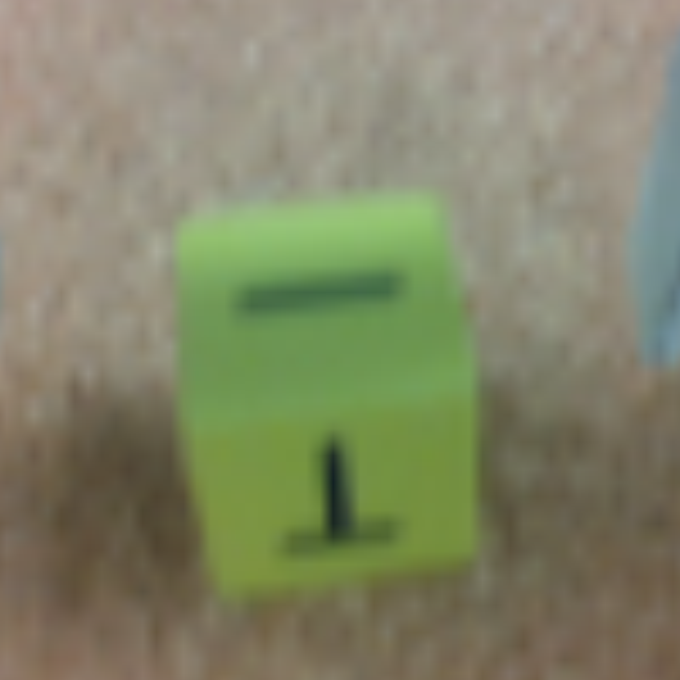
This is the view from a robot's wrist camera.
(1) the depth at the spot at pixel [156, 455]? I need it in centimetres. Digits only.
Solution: 20.2
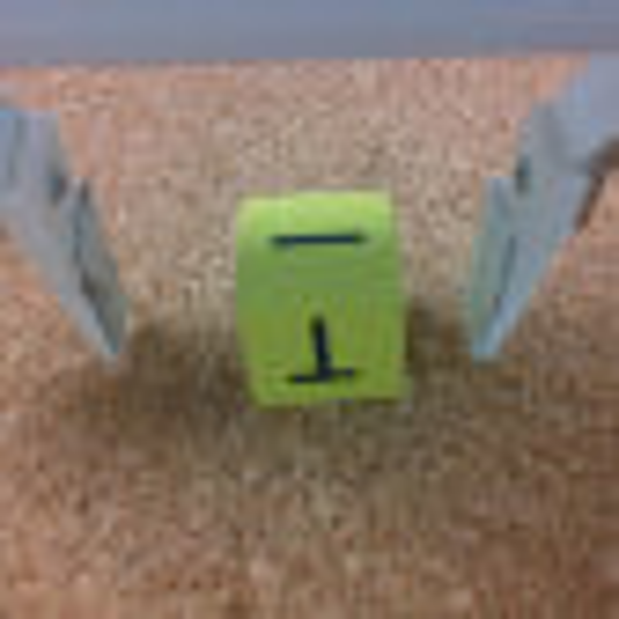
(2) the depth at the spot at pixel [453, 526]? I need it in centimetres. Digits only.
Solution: 15.5
